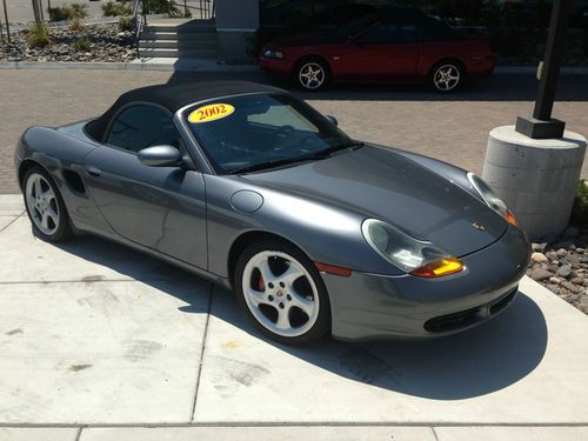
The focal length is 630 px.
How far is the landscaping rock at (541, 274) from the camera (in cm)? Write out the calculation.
Endpoints: (529, 272), (550, 277)
Physical size ≈ 17.0 cm
Apparent size = √((550 - 529)² + (277 - 272)²) = 22 px
Distance from the camera = focal length · physical size / apparent size = 630 · 17.0 / 22 = 486.8 cm
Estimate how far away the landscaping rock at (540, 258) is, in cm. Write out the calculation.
Endpoints: (531, 257), (547, 258)
Physical size ≈ 13.2 cm
Apparent size = √((547 - 531)² + (258 - 257)²) = 16 px
Distance from the camera = focal length · physical size / apparent size = 630 · 13.2 / 16 = 519.8 cm
